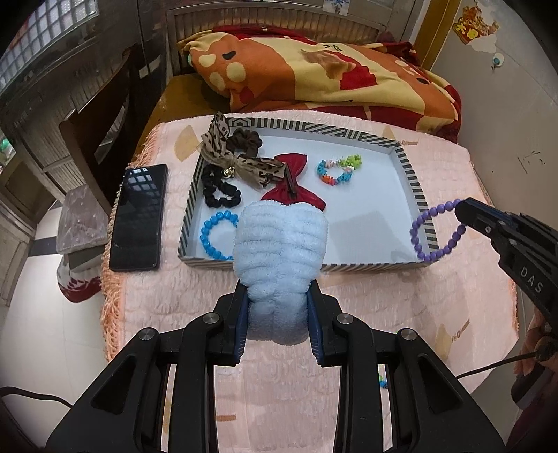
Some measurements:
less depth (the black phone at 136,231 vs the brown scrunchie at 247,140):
The black phone.
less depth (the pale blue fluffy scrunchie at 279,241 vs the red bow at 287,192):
The pale blue fluffy scrunchie.
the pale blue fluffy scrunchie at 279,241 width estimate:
4.1 centimetres.
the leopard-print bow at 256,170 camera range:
27.7 centimetres.
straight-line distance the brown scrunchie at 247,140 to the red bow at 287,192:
10.1 centimetres.
